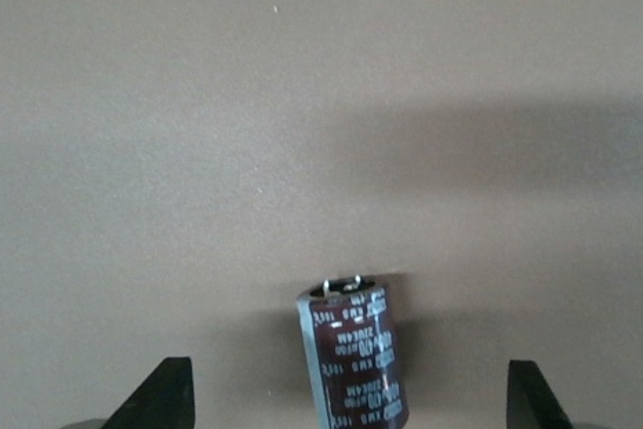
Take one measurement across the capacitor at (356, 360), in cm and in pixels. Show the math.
Actual span ≈ 2.7 cm
Endpoints: (309, 369), (398, 353)
Span in the image = √((398 - 309)² + (369 - 353)²) = 90 px
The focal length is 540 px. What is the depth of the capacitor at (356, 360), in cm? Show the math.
Depth = focal length × actual span / span in the image = 540 × 2.7 / 90 = 16.2 cm
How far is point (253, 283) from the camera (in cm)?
18.9
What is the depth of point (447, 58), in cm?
18.0
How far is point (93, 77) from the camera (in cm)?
18.9
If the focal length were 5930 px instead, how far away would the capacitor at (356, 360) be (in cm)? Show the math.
Depth = focal length × actual span / span in the image = 5930 × 2.7 / 90 = 177.9 cm
